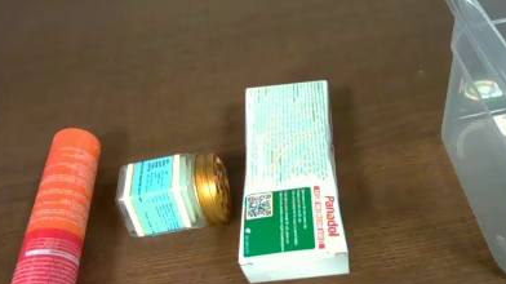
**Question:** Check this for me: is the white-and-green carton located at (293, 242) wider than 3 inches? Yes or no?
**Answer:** No

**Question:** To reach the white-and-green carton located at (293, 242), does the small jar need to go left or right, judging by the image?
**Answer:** Right

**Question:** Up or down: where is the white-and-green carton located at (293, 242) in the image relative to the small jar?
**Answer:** Down

